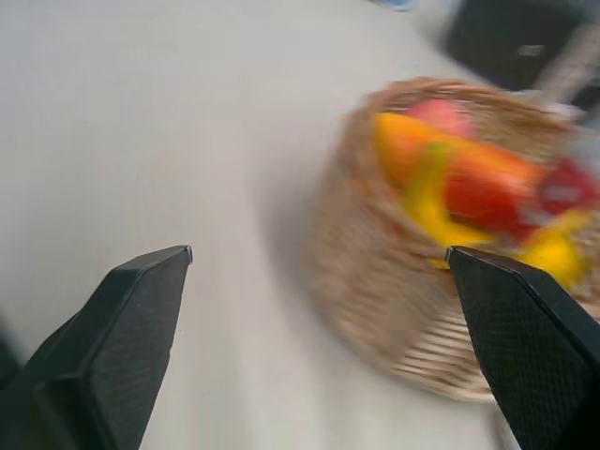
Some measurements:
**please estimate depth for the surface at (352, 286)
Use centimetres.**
Its depth is about 20.9 centimetres.

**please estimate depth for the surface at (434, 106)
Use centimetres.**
Its depth is about 25.9 centimetres.

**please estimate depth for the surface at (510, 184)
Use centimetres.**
Its depth is about 19.3 centimetres.

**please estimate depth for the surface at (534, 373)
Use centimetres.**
Its depth is about 6.6 centimetres.

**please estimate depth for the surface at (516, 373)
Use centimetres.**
Its depth is about 7.2 centimetres.

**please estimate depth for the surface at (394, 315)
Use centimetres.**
Its depth is about 19.5 centimetres.

